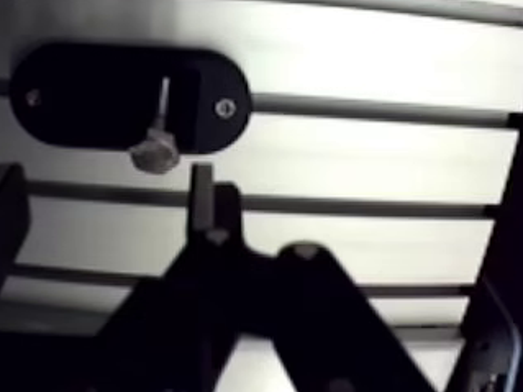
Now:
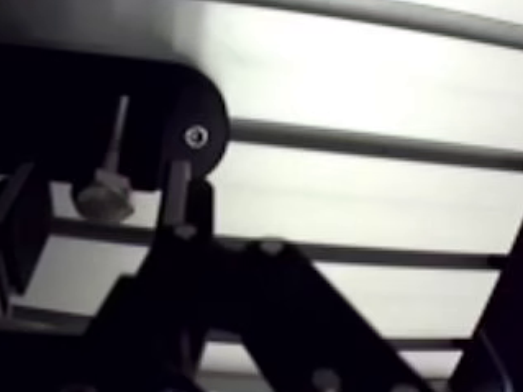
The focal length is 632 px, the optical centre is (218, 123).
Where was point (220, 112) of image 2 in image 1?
[243, 89]
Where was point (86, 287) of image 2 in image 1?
[138, 249]
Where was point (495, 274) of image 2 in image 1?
[491, 223]
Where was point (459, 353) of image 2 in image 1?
[466, 300]
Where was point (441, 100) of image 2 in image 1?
[426, 70]
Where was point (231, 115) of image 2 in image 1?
[253, 91]
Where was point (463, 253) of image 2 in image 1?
[458, 204]
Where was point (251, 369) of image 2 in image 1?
hidden
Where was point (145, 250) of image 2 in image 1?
[187, 212]
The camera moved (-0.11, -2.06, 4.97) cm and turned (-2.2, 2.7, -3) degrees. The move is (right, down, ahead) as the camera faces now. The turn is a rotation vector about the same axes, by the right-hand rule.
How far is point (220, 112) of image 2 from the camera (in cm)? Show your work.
Same point in image 1: (243, 89)
Lens distortion: small
Corrected for the turn = (243, 89) rotated by (2.2, -2.7, 3) degrees = (216, 65)
Disparity in y = 65 - 112 = -47 px
Pixels from centre = 65 - 123 = -58 px
Depth = (focal length × move down - pixels from centre × move ahead) / disparity = (632 × (-2.06) - (-58) × 4.97) / (-47) = (-1301.92 - (-288.26)) / (-47) = -1013.66 / (-47) = 21.6 cm
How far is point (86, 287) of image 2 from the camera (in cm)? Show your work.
Same point in image 1: (138, 249)
Lens distortion: too large to triangulate
Depth by eye ≈ 25.1 cm
